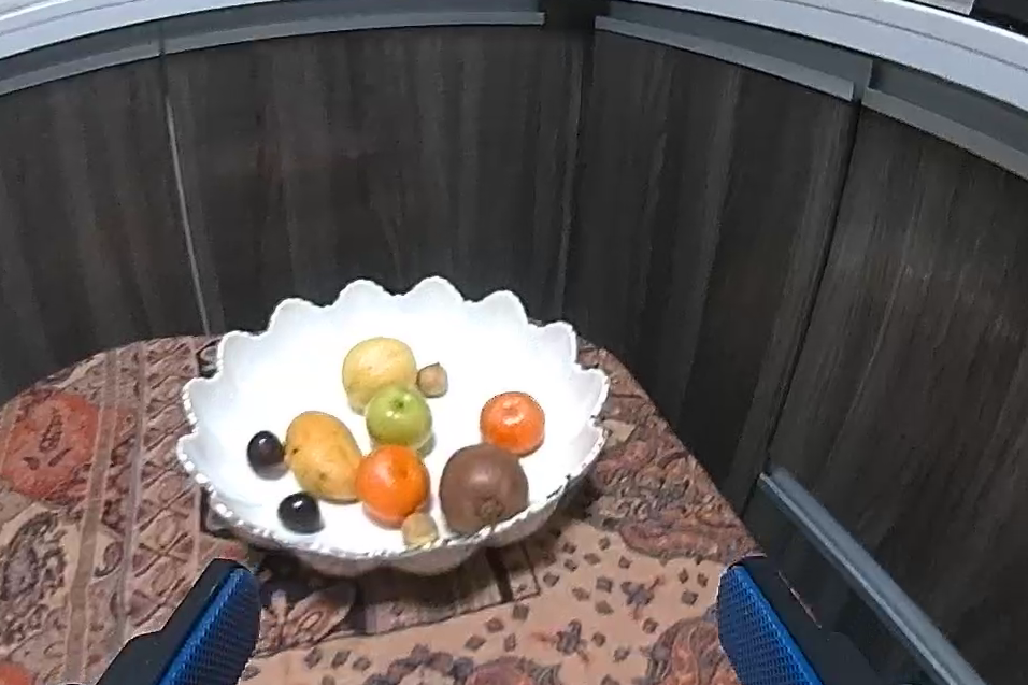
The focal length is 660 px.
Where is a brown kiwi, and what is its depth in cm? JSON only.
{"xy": [480, 493], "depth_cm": 37.6}
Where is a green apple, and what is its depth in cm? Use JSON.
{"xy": [397, 419], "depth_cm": 44.1}
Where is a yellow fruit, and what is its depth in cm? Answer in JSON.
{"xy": [325, 454], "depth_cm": 41.8}
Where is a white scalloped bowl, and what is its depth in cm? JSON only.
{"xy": [271, 375], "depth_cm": 49.1}
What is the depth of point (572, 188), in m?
0.774
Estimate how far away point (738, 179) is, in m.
0.498
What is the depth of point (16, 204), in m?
0.529
